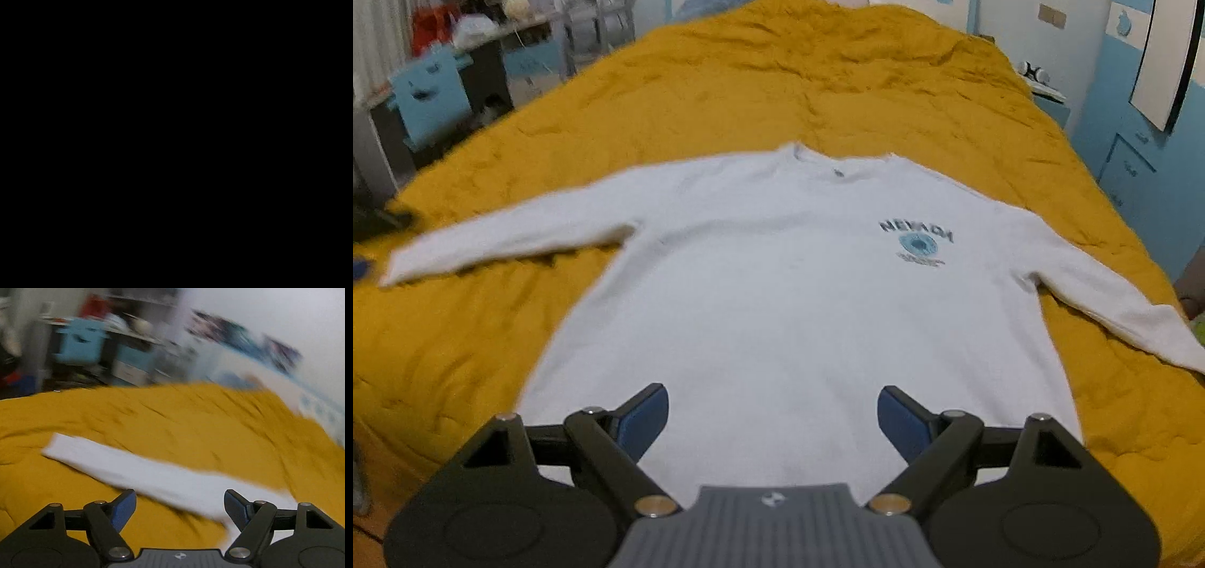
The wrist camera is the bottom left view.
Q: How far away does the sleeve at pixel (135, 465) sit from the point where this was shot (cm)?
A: 49.5 cm
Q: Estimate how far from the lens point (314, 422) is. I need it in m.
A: 1.483 m
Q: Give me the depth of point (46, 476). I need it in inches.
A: 13.7 in
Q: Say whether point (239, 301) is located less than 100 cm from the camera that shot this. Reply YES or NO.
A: NO
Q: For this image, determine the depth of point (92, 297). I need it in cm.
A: 227.0 cm
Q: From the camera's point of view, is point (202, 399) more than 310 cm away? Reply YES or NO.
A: NO
